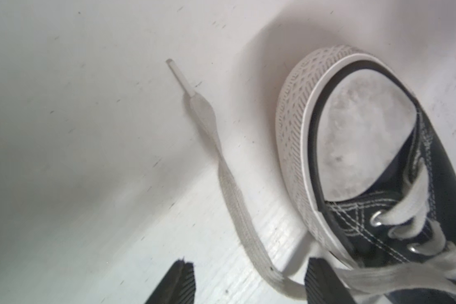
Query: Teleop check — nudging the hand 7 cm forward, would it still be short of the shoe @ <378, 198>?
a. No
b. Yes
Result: a
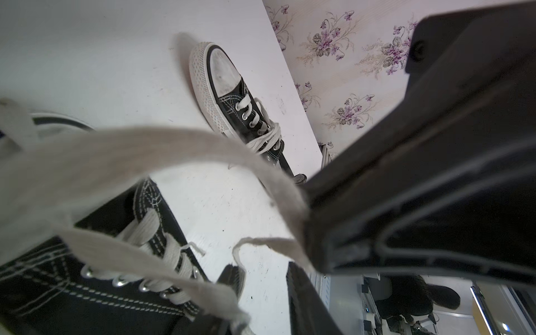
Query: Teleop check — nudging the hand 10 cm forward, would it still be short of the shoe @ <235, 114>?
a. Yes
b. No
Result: a
